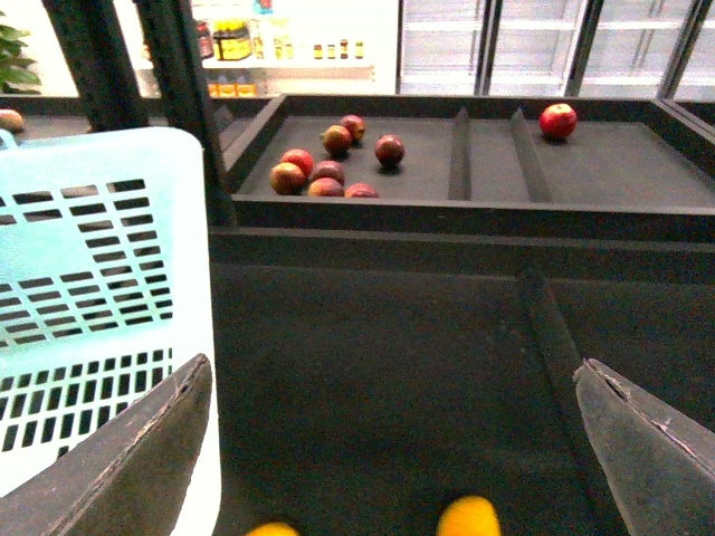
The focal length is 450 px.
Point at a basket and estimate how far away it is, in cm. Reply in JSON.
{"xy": [105, 290], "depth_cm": 36.6}
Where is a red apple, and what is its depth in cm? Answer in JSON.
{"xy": [556, 122], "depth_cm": 105.6}
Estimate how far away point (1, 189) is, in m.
0.299
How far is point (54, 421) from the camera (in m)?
0.365
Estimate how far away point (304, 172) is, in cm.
98.6
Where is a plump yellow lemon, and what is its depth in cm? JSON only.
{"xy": [470, 516], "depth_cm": 41.7}
